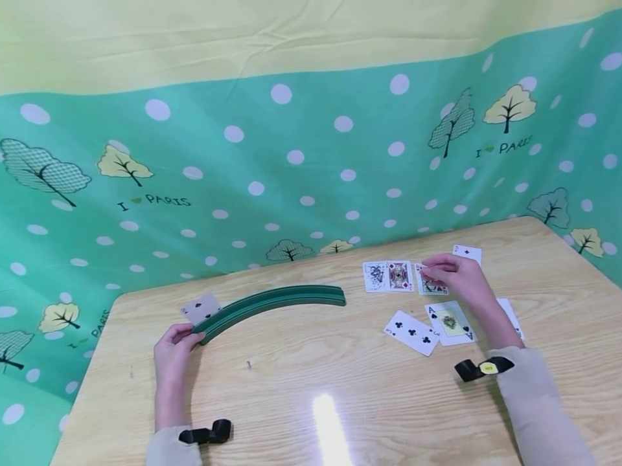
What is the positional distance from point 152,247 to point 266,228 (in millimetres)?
230

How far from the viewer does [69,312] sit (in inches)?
23.01

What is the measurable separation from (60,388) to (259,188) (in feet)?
2.026

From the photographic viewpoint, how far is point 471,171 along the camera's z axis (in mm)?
557

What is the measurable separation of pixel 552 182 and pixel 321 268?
0.534 meters

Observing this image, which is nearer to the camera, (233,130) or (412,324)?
(233,130)

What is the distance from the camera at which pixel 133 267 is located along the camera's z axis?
641 millimetres

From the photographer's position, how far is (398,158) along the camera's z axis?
48.2 centimetres

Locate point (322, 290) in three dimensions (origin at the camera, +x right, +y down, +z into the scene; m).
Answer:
(0.022, 0.121, 0.576)

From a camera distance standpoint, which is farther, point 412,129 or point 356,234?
point 356,234

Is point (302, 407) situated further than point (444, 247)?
No

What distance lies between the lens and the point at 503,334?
15.85 inches

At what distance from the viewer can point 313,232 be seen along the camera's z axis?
61.2 cm

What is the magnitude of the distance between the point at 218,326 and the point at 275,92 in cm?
45.2

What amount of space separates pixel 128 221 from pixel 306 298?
34.6 cm

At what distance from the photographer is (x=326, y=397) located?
1.547ft

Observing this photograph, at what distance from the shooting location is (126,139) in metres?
0.413

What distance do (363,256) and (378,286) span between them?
0.320 ft

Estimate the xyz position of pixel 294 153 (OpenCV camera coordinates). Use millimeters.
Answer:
(-24, -135, 465)

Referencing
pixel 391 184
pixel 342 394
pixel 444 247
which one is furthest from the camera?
pixel 444 247

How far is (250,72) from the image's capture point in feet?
1.223

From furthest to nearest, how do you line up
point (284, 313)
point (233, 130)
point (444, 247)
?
point (444, 247) → point (284, 313) → point (233, 130)

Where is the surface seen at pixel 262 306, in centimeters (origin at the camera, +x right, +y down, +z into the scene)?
(-9.2, 15.6, 57.8)
